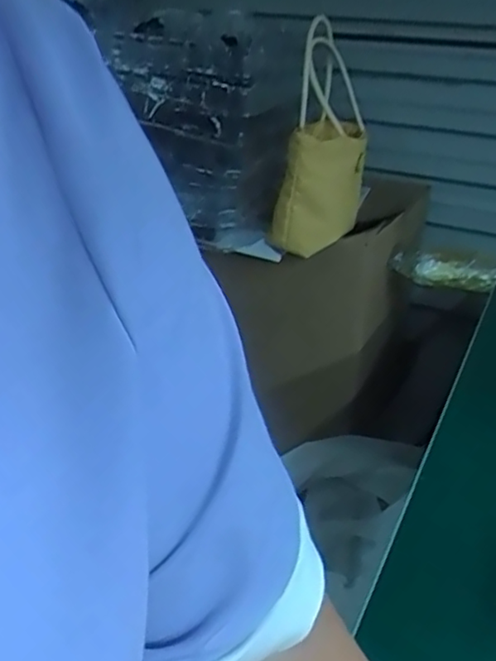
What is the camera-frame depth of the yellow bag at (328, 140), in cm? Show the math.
Opposite edges: (328, 19), (284, 252)
Physical span across the view ≈ 28.4 cm
Apparent span = sqrt((328 - 284)^2 + (252 - 19)^2) = 237 px
Focal length ≈ 620 px
Distance from the camera = focal length * physical span / apparent span = 620 * 28.4 / 237 = 74.3 cm
